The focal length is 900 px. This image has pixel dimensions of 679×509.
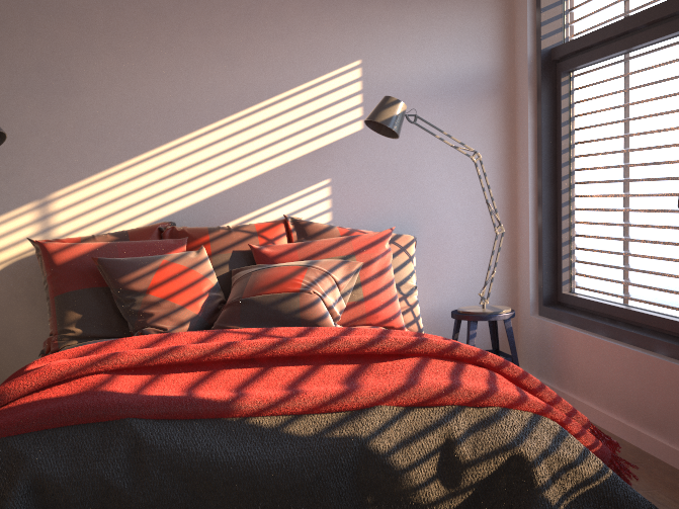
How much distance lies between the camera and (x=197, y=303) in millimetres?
4133

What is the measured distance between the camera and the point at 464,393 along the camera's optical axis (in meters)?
2.92

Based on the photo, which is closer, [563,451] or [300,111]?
[563,451]

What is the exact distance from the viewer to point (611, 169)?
4469mm

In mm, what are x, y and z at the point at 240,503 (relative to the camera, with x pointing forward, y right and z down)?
(2683, -302, 760)

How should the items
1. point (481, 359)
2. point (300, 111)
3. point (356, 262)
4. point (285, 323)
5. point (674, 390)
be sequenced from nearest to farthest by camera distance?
1. point (481, 359)
2. point (674, 390)
3. point (285, 323)
4. point (356, 262)
5. point (300, 111)

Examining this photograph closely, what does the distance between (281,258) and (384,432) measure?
180 cm

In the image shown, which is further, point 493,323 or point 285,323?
point 493,323

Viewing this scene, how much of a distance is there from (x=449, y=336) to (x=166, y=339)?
230cm

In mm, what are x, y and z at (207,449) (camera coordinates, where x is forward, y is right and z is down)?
(2689, -401, 596)

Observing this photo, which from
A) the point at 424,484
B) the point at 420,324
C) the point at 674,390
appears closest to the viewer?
the point at 424,484

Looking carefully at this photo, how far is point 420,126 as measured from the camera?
15.2ft

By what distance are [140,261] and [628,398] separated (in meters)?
2.30

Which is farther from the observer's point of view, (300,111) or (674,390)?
(300,111)

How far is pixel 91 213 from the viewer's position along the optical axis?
15.9ft

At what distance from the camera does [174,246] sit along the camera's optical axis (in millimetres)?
4525

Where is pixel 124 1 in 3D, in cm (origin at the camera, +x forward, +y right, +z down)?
(481, -115, -135)

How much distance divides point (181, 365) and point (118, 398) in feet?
1.09

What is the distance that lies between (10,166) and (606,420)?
10.8 feet

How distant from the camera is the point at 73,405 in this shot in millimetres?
2741

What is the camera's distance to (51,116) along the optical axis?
4.77m

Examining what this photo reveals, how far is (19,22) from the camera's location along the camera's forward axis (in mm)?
4722

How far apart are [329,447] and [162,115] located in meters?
2.69
